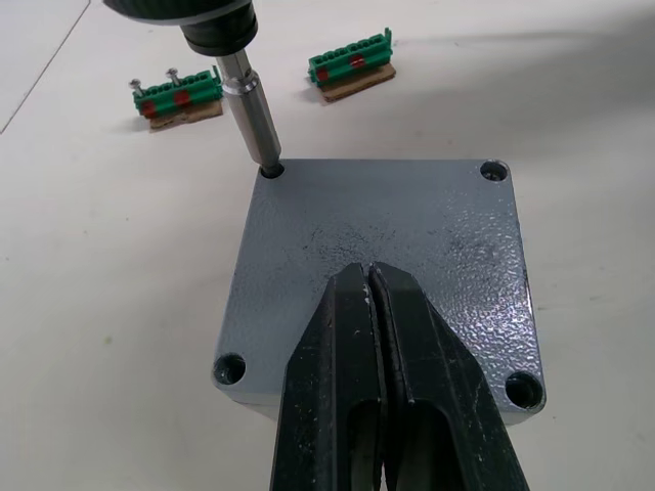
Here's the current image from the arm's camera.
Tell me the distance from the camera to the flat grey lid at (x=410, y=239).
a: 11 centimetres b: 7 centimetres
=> a
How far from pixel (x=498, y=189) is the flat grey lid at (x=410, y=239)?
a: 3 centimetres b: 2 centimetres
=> a
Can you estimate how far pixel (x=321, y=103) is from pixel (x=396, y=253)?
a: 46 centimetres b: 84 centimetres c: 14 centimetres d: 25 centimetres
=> c
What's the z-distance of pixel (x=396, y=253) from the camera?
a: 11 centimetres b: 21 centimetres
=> a
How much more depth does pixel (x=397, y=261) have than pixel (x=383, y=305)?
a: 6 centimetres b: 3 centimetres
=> b
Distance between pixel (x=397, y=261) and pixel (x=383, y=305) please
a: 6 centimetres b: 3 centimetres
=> b
